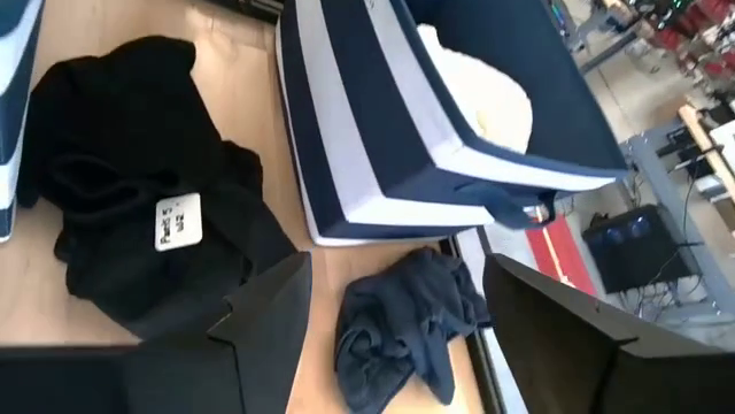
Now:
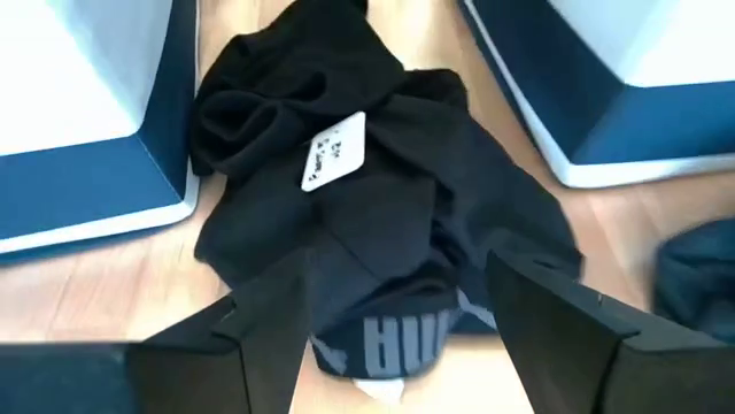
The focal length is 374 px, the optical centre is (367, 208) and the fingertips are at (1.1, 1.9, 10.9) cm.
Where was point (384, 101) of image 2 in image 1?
[211, 183]
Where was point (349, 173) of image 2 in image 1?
[193, 244]
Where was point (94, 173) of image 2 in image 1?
out of view
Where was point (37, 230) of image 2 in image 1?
out of view
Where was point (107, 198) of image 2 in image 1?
out of view
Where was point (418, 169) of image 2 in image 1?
[234, 246]
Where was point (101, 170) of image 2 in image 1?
out of view
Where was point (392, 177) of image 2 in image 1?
[218, 249]
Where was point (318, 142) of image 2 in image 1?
[163, 208]
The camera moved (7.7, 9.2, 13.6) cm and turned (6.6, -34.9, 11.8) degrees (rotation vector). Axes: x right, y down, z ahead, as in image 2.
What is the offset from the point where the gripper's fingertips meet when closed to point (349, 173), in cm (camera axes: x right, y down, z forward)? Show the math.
In image 1: (193, 244)
Lens distortion: small
With the camera's turn undone = (193, 244) rotated by (-6.6, 34.9, -11.8) degrees = (445, 295)
Shift in y = 295 - 173 = 122 px
Pixels from centre = 295 - 208 = 87 px
Depth = (focal length × move down - pixels from centre × move ahead) / shift = (374 × 9.2 - 87 × 13.6) / 122 = (3440.8 - 1183.2) / 122 = 2257.6 / 122 = 18.5 cm
Right of the camera = (x - centre x) × depth / focal length = (349 - 367) × 18.5 / 374 = -0.9 cm
Down from the camera = (y - centre y) × depth / focal length = (173 - 208) × 18.5 / 374 = -1.7 cm
Offset = (right, down, depth) - fingertips = (-0.9, -1.7, 18.5) - (1.1, 1.9, 10.9) = (-2.0, -3.6, 7.6) cm
Between the fingers? no
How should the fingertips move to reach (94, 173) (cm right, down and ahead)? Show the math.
In image 1: out of view, so can't triangulate
Estimated depth ≈ 20.1 cm
Right of the camera ≈ -14.9 cm
Down from the camera ≈ -1.9 cm
Offset = (right, down, depth) - fingertips = (-14.9, -1.9, 20.1) - (1.1, 1.9, 10.9) = (-16.0, -3.8, 9.2) cm
Between the fingers? no
